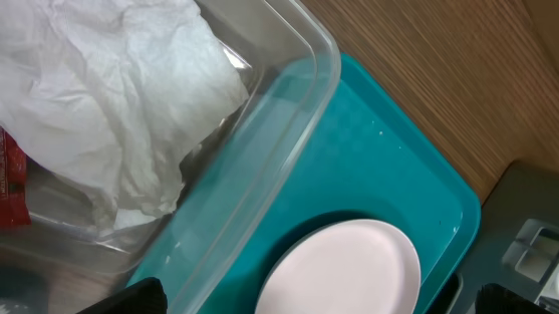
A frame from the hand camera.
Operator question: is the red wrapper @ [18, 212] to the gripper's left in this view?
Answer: Yes.
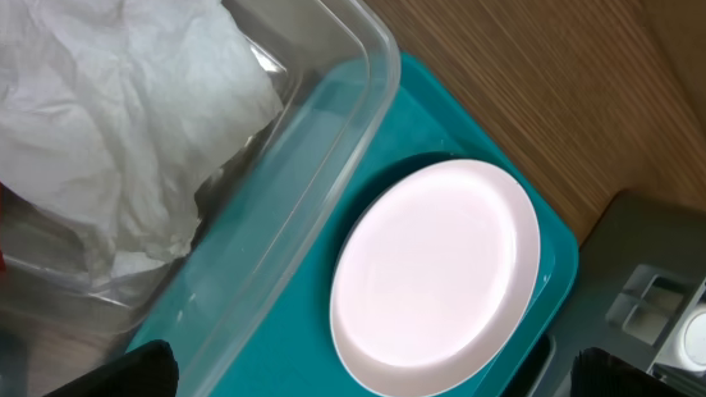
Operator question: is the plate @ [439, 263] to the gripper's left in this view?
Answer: No.
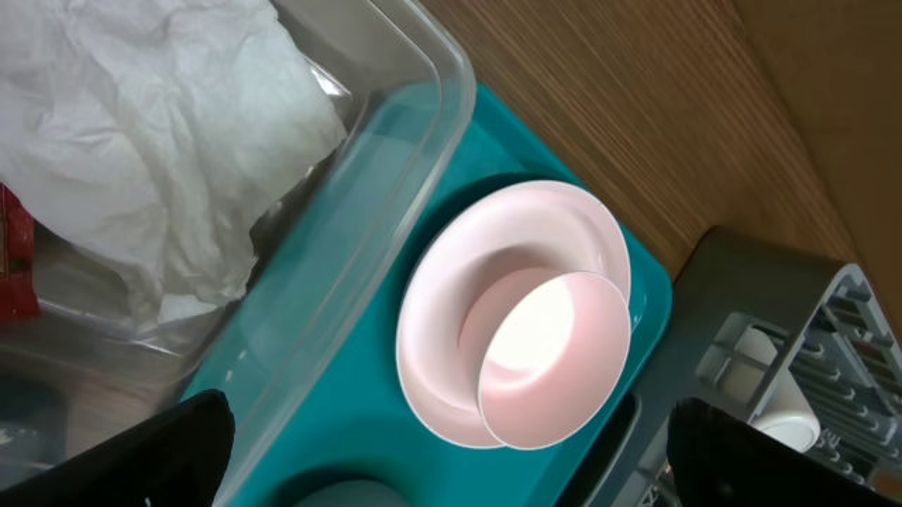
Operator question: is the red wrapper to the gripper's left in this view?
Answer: Yes.
